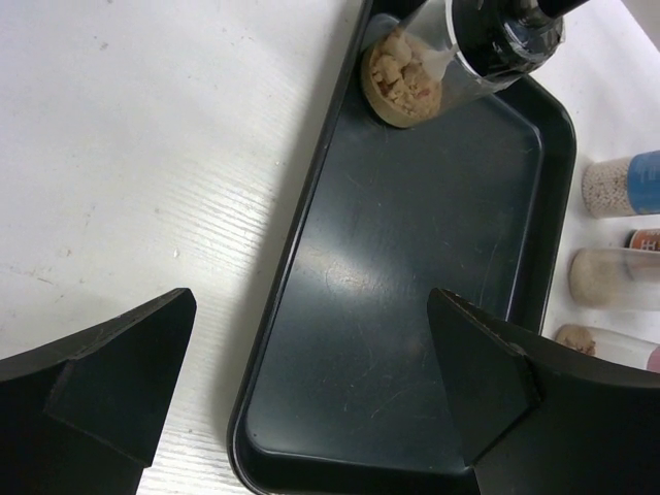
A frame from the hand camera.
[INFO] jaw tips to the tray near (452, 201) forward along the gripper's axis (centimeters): 15
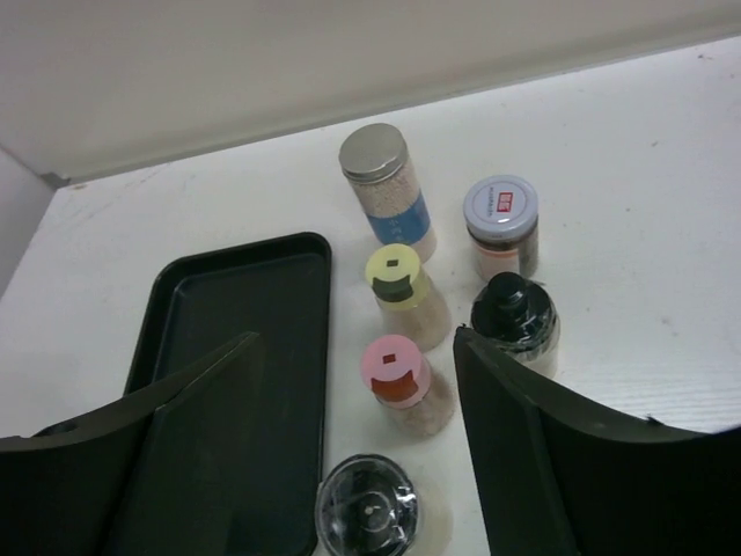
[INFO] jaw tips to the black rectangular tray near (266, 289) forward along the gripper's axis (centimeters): 26
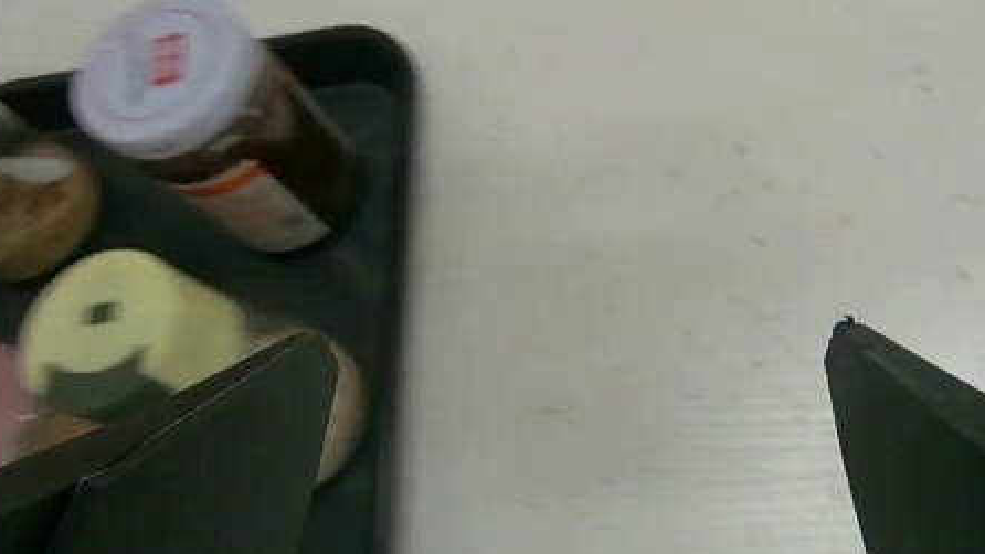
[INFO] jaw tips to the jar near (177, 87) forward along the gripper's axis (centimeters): 14
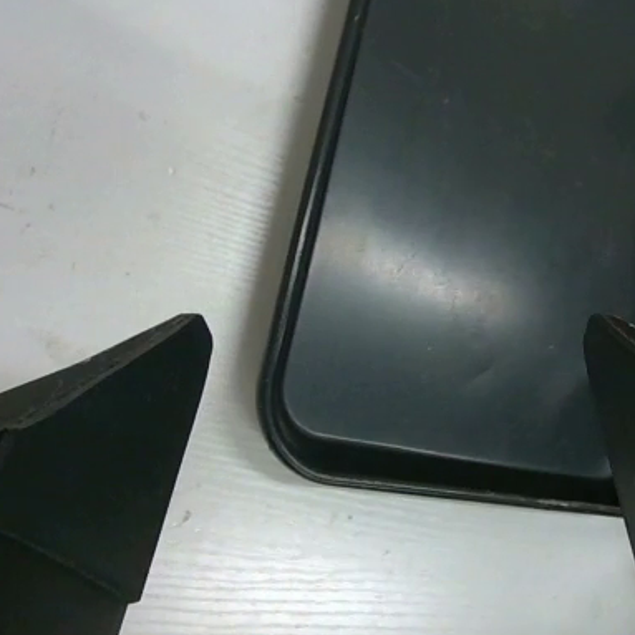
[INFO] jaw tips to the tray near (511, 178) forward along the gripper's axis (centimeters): 17
